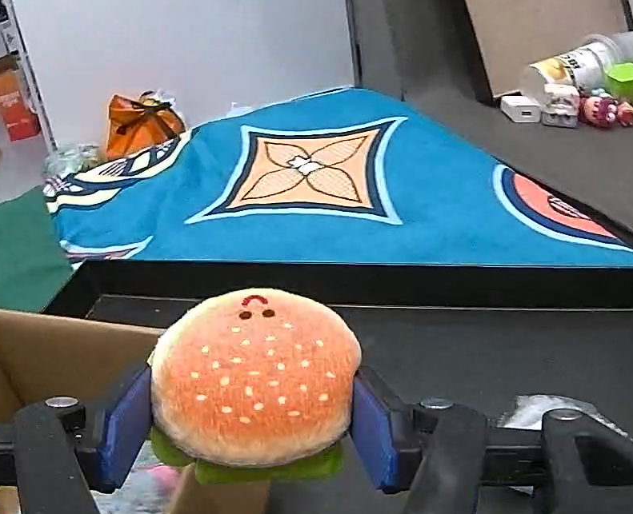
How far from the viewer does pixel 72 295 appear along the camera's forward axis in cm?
41.6

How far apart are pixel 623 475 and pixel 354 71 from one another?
180.4 centimetres

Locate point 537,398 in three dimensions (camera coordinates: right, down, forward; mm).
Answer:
(115, 73, 290)

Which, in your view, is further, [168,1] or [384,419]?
[168,1]

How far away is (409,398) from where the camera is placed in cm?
33.2

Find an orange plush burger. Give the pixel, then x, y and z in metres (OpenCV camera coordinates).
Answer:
(254, 385), at (-0.012, 0.026, 0.119)

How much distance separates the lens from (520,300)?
36.6cm

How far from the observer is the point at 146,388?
0.395 feet

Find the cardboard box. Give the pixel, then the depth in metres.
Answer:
(42, 355), 0.279 metres

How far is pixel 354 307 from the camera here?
396mm

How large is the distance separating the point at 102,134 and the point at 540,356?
1425mm

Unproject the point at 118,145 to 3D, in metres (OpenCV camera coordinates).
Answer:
(-0.489, -0.276, 1.413)

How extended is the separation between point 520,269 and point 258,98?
141.9 centimetres

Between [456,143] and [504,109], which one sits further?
[504,109]

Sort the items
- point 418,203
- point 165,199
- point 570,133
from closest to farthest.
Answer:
1. point 418,203
2. point 165,199
3. point 570,133

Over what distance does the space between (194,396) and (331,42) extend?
1.71 meters

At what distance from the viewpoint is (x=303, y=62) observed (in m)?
1.68

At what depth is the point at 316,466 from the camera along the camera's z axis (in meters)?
0.13

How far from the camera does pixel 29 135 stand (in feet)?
6.41
